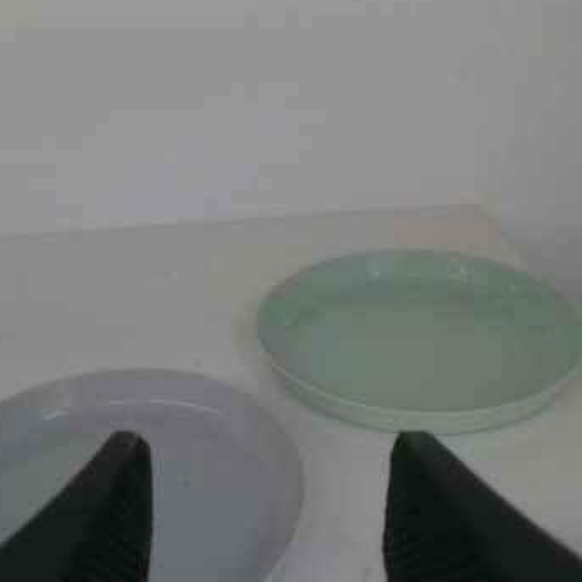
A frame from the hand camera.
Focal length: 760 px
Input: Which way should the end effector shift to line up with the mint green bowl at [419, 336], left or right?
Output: right
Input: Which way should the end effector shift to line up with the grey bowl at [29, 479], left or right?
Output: left
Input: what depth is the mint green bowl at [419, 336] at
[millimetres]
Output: 463mm
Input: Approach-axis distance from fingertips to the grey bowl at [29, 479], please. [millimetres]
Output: 210mm
